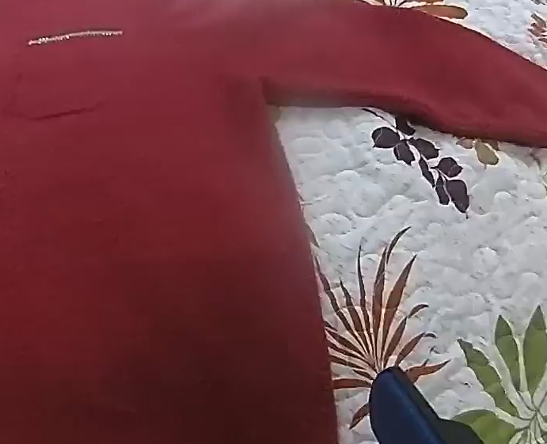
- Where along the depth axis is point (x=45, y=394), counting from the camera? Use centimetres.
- That's 21.7cm.
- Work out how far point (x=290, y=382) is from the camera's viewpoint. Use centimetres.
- Point (x=290, y=382) sits about 24.8cm away.
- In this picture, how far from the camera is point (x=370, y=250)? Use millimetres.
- Estimated at 300mm.
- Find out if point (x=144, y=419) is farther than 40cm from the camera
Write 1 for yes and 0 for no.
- 0
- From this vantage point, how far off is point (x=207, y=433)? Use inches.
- Around 9.0in.
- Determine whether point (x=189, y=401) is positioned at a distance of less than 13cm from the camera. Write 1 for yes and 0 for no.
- 0
